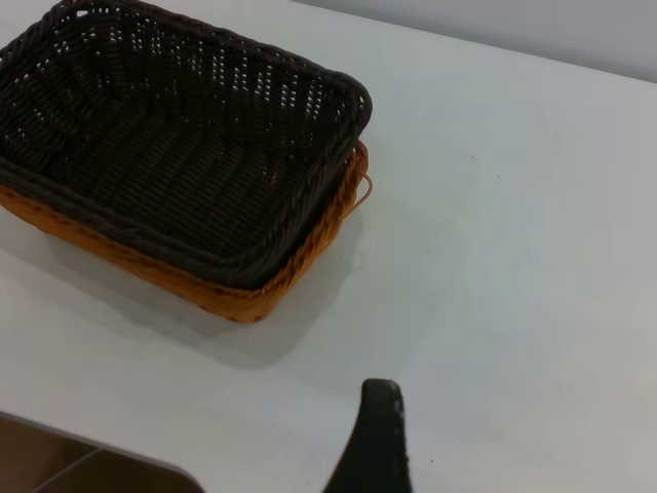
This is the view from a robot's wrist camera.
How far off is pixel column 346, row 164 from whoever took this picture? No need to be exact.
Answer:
20in
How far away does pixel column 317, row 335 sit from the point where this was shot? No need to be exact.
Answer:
21in
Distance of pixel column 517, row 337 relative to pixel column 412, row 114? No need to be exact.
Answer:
11in
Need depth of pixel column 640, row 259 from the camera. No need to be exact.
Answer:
23in
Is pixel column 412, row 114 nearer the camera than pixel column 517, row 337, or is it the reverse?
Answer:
pixel column 517, row 337
